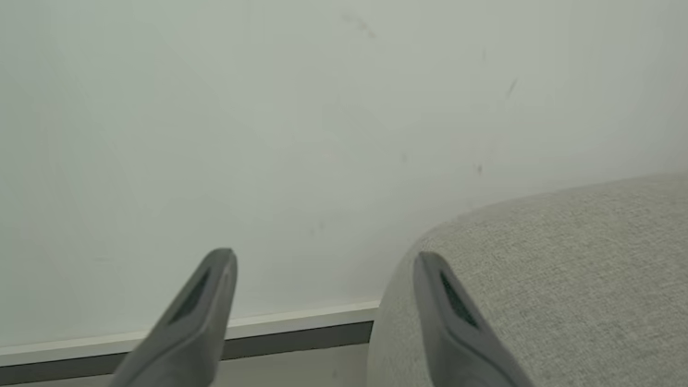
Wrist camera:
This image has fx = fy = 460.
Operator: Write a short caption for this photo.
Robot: A gripper faces a scuffed pale wall beside a rounded grey fabric shape.
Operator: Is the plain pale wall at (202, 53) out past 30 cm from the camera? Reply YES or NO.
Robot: YES
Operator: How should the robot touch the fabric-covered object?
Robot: Press gently, without snagging the fabric.
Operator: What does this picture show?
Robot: Two gripper fingers point toward a pale, slightly marked wall with a dark strip along its base, and a rounded grey fabric-covered object sits on the right.
